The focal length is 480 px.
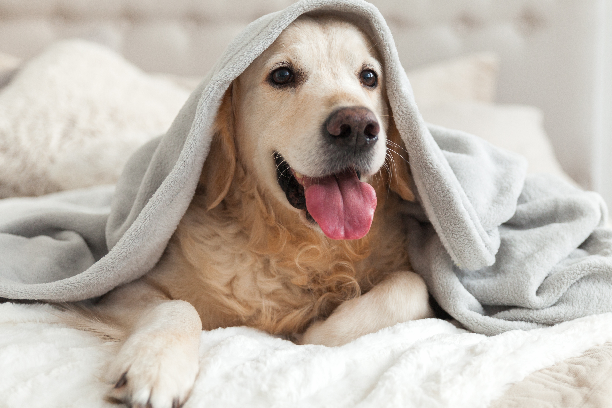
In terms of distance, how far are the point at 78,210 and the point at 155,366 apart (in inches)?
38.7

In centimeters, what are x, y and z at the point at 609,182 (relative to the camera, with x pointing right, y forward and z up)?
(219, 357, 15)

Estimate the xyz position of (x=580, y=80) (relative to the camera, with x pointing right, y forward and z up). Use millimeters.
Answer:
(1781, 3184, 806)

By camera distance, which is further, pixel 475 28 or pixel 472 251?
pixel 475 28

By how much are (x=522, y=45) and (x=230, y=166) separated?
272 cm

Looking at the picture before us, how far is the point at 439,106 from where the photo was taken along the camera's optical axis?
8.42ft

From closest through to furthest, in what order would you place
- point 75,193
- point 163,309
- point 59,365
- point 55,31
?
1. point 59,365
2. point 163,309
3. point 75,193
4. point 55,31

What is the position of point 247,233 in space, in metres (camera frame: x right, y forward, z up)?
(-0.17, 1.35, -0.08)

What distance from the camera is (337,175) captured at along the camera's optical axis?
119 cm

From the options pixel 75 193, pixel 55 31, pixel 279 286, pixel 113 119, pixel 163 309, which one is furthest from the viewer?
pixel 55 31

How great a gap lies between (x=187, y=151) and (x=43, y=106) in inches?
57.4

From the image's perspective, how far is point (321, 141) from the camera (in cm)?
111

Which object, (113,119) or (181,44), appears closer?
(113,119)

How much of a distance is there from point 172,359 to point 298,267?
0.54 metres

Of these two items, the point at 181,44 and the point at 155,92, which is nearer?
the point at 155,92

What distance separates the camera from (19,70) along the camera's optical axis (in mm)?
2373

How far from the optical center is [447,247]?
117 cm

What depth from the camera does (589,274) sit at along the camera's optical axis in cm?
117

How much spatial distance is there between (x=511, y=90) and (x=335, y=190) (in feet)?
8.37

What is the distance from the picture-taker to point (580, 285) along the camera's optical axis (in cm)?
117

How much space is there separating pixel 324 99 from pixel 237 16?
242 cm

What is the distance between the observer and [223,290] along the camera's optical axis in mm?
1271

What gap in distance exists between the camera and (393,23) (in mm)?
3292
